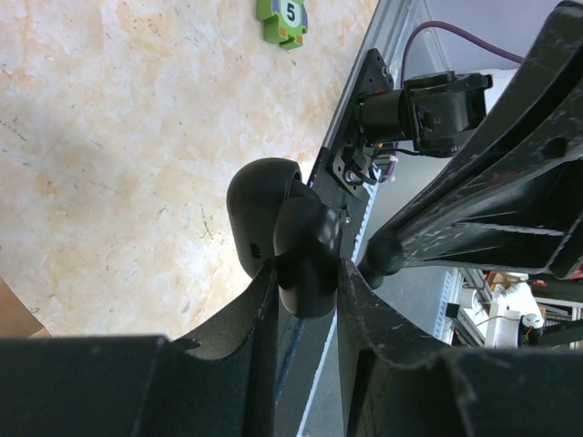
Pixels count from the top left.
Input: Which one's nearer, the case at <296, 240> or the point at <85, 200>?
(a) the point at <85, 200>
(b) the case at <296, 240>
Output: b
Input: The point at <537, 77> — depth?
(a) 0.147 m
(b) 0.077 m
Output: a
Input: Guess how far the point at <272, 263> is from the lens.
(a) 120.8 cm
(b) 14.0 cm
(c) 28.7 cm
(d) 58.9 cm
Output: b
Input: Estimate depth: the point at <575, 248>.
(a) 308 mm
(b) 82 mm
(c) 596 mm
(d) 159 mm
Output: d
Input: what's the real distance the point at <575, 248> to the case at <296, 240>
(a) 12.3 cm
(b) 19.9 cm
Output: a
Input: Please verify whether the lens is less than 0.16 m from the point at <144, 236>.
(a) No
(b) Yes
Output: a
